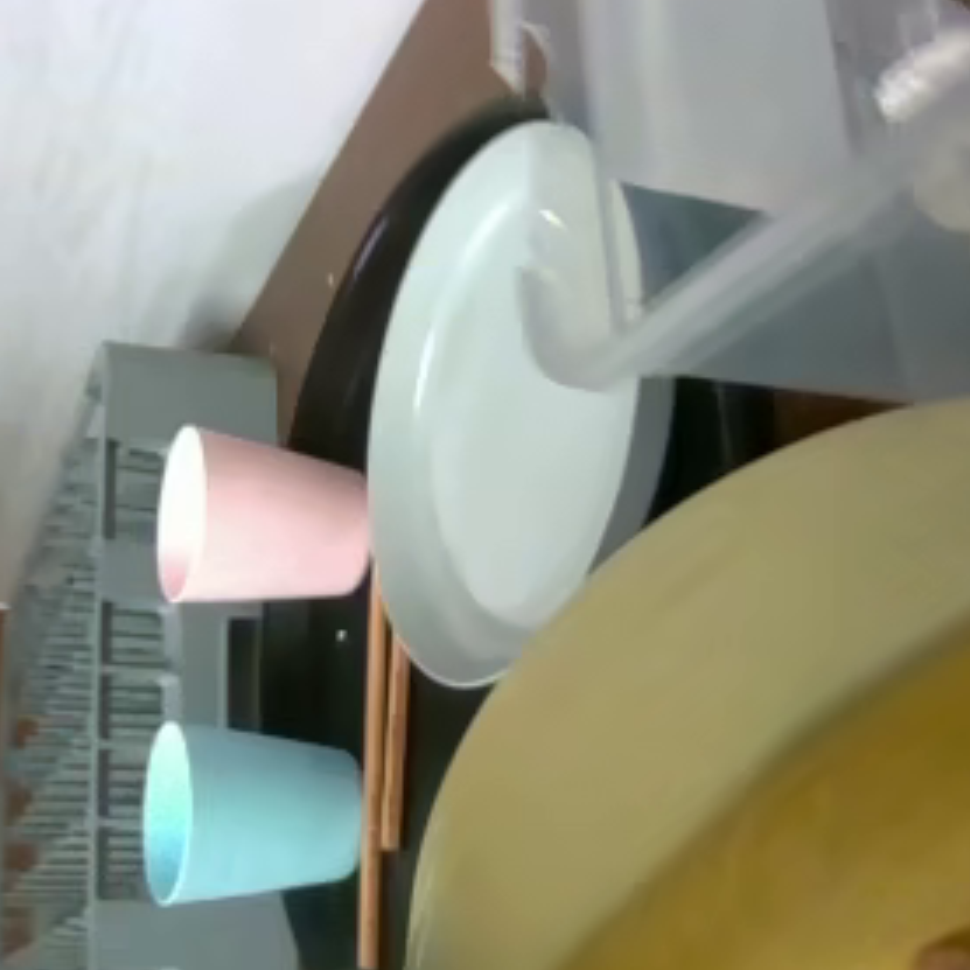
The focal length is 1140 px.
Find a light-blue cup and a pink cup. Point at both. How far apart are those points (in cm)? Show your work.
Light-blue cup: at (250, 793), depth ≈ 45.9 cm
Pink cup: at (264, 509), depth ≈ 47.8 cm
Gap in the image plane ≈ 11.6 cm
Depth gap = 47.8 - 45.9 = 1.9 cm
Total distance = √(gap in the image plane² + depth gap²) = √(11.6² + 1.9²) = 11.8 cm
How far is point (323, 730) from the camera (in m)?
0.555
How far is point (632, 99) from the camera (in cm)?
21.2
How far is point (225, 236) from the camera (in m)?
0.689
